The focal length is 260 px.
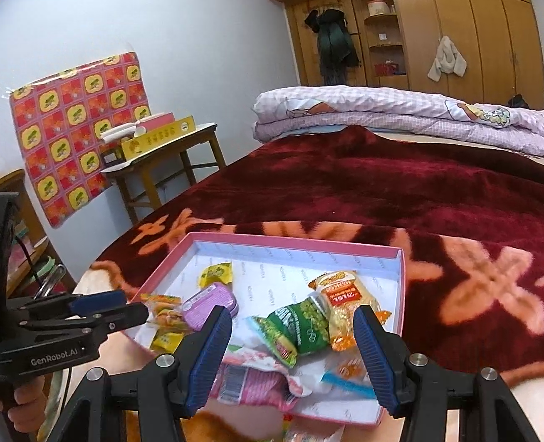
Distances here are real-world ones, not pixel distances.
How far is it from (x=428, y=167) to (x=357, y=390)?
0.512 meters

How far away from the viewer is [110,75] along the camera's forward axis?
3.726 ft

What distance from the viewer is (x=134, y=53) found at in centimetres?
123.0

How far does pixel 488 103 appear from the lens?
5.480 ft

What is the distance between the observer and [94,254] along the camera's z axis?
1.196m

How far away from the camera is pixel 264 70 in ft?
8.222

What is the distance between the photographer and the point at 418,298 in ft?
0.700

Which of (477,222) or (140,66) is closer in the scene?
(477,222)

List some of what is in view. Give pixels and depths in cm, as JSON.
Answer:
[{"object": "green bag", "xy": [306, 329], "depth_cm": 18.9}]

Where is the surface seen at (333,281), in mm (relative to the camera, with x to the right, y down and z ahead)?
(56, 55, 224)

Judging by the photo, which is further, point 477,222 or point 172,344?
point 477,222

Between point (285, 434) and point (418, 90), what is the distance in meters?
2.850

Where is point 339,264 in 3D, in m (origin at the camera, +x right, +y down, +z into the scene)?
(0.074, 0.048, 0.273)

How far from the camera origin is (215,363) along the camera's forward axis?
0.278 feet

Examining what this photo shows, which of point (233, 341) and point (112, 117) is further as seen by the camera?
point (112, 117)

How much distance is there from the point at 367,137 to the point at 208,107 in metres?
1.630

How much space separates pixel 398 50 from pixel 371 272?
309.8 centimetres

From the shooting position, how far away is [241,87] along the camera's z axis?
2.240m
